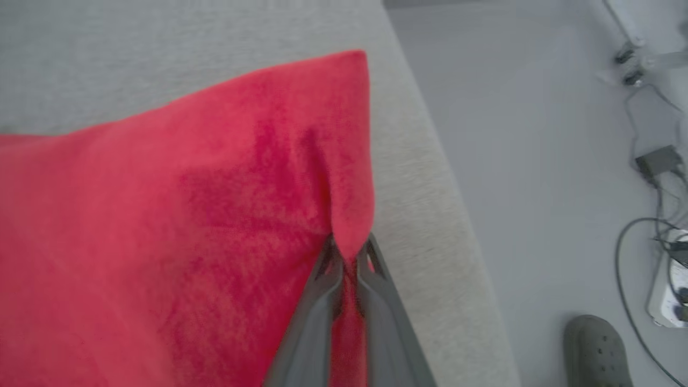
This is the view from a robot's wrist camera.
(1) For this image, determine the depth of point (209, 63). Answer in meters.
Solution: 0.184 m.
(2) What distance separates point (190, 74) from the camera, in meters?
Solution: 0.185 m.
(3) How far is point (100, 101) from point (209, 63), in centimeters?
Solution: 7.7 cm.
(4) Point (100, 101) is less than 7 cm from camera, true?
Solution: No.
